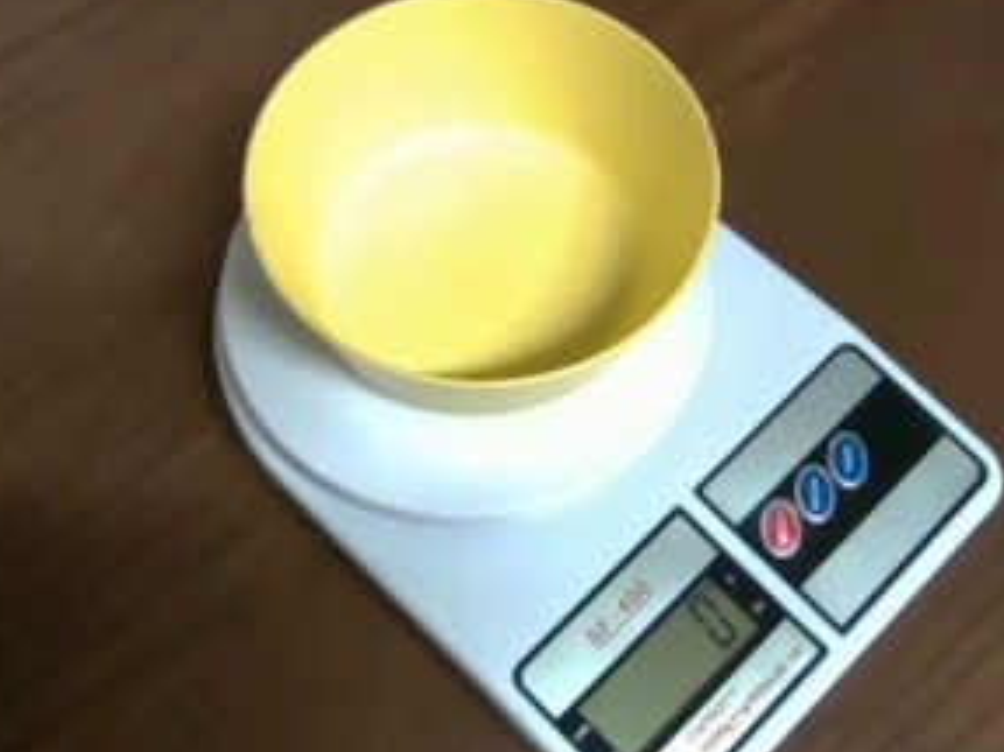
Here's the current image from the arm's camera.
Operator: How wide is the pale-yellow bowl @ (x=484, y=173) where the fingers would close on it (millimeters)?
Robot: ~116 millimeters
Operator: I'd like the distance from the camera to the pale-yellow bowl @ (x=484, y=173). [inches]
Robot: ~13.1 inches
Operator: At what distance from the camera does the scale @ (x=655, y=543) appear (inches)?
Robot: ~12.3 inches
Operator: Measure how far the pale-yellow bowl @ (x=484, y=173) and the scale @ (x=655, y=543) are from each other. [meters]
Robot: ~0.118 meters
